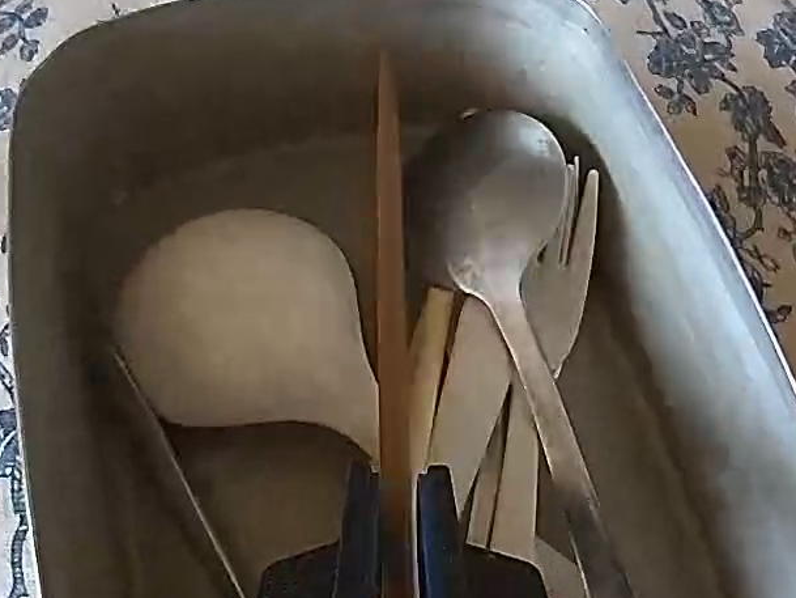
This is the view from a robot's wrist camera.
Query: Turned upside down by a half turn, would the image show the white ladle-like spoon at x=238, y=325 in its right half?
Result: Yes
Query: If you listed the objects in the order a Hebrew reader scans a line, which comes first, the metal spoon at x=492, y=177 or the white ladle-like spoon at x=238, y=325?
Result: The metal spoon
